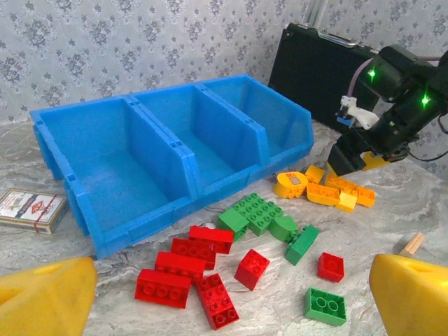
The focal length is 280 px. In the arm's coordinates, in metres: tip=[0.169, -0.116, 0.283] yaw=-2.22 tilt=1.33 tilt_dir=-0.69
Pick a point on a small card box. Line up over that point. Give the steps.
Small card box: pixel (31, 208)
Where the gripper would land: below the image
Gap right in the image ≈ -0.249 m
Gap up in the image ≈ 0.213 m
Image right, in the arm's axes = (cos(yaw), sin(yaw)) = (cos(-2.22), sin(-2.22)) = (-0.605, -0.797)
Image up, in the arm's axes = (-sin(yaw), cos(yaw)) = (0.797, -0.605)
Move = gap right × image right + gap up × image up = -0.249 × (-0.605, -0.797) + 0.213 × (0.797, -0.605) = (0.320, 0.070) m
Target = tip + move = (0.169, -0.116) + (0.320, 0.070) = (0.489, -0.046) m
Length of the move = √(0.320² + 0.070²) = 0.328 m
Lined up before moving (within 0.02 m)? 0.328 ≥ 0.02, so no
